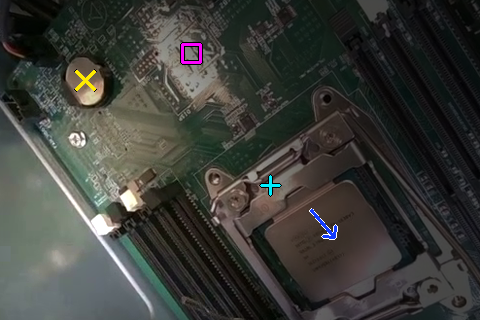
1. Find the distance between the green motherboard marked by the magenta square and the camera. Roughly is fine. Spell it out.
fifteen centimetres
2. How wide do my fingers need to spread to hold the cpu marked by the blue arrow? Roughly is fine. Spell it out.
four centimetres
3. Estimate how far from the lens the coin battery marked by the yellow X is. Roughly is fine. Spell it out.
sixteen centimetres
